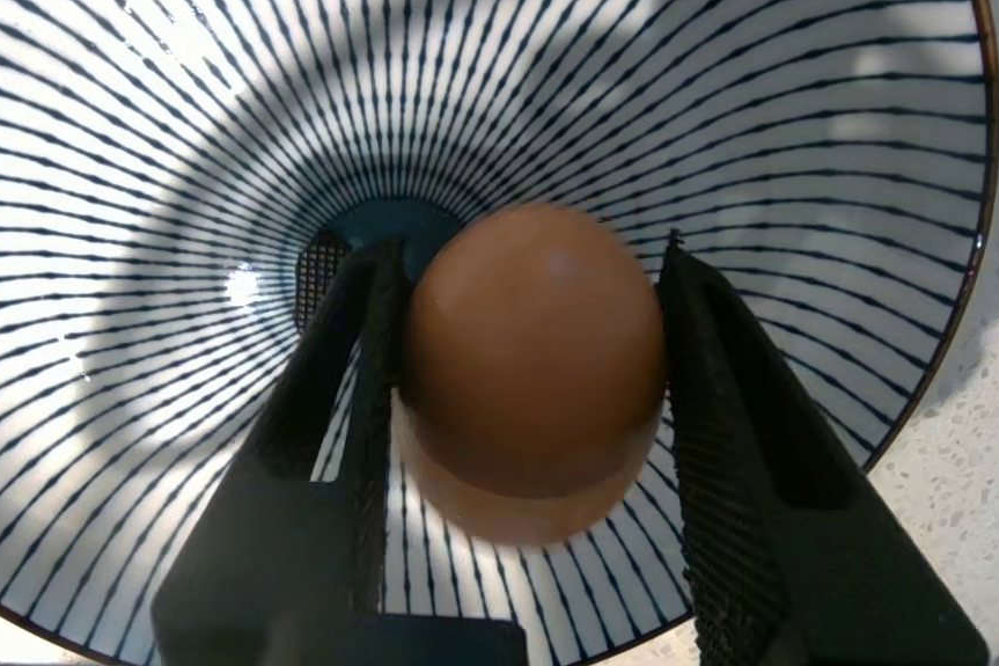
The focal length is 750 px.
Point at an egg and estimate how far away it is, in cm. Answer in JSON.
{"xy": [531, 375], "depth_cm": 10.0}
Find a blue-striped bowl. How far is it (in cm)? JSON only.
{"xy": [58, 126], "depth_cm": 11.6}
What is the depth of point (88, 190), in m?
0.122
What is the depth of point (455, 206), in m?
0.139
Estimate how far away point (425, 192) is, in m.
0.137
